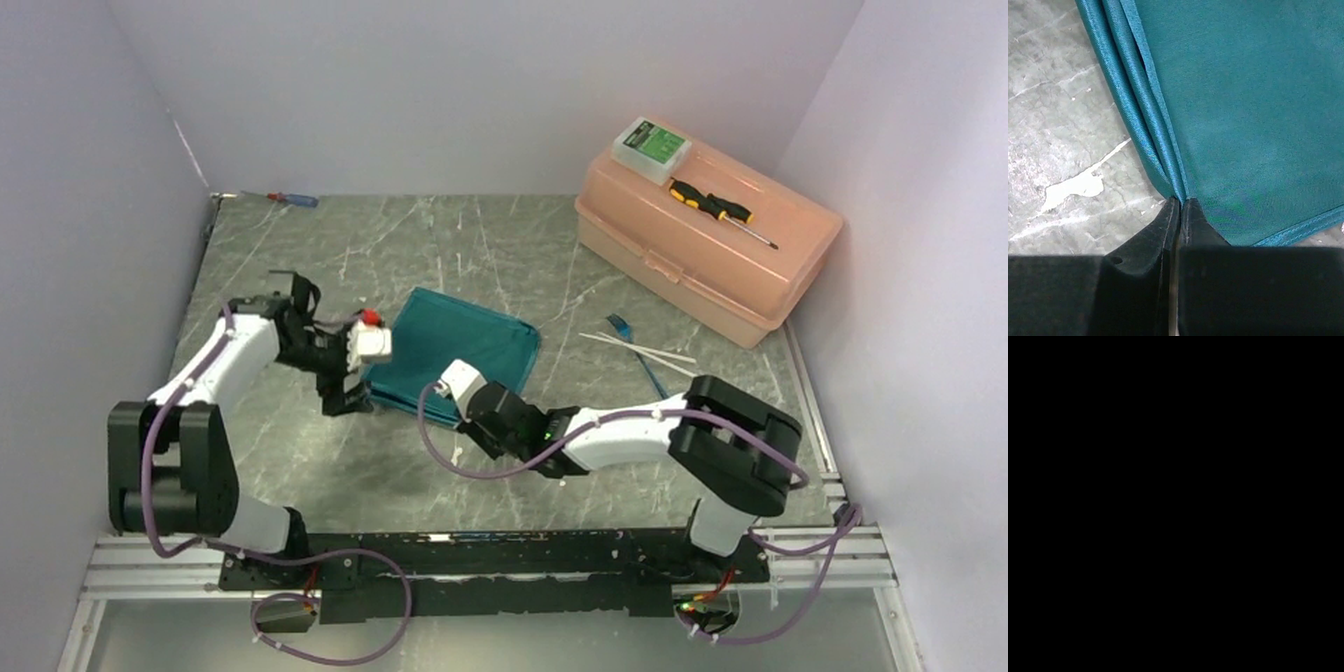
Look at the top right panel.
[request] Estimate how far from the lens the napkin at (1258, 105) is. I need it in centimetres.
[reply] Approx. 16.3 cm.
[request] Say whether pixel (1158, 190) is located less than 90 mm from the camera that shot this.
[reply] No.
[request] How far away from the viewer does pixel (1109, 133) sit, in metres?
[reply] Approx. 0.159 m.
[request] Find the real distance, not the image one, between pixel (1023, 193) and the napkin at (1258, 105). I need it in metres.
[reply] Approx. 0.131 m.
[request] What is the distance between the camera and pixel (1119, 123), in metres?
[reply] Approx. 0.159 m.
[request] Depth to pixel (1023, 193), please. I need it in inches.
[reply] Approx. 6.2 in.
